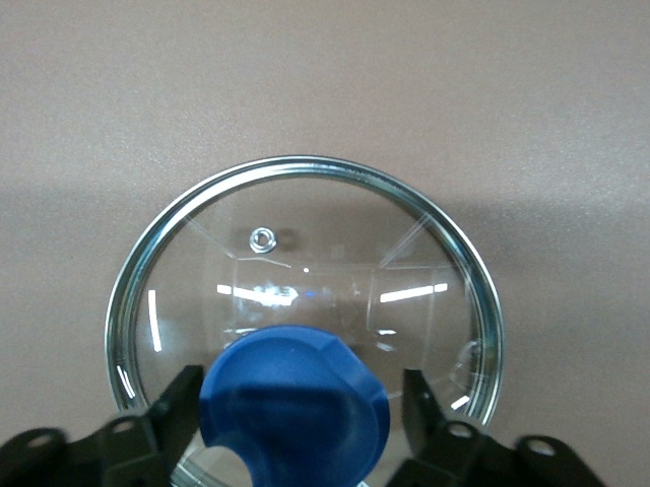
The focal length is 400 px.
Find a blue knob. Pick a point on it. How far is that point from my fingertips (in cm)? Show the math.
Where the fingertips would meet: pixel (303, 396), depth ≈ 16.4 cm
Blue knob: pixel (291, 401), depth ≈ 12.1 cm
Ahead = object depth - fingertip depth = 12.1 - 16.4 = -4.3 cm
Right of the fingertips ≈ -0.1 cm
Down from the fingertips ≈ -1.5 cm
Total distance = sqrt(ahead^2 + right^2 + down^2) = sqrt((-4.3)^2 + (-0.1)^2 + (-1.5)^2) = 4.6 cm
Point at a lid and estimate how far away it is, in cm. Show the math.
Location: (326, 244)
Edges: (131, 252), (501, 367)
Apparent size = sqrt((501 - 131)^2 + (367 - 252)^2) = 387 px
Physical size ≈ 17.1 cm
Distance from the camera = focal length * physical size / apparent size = 400 * 17.1 / 387 = 17.7 cm
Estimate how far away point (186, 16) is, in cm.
16.2
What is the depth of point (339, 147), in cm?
16.9
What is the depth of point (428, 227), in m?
0.17
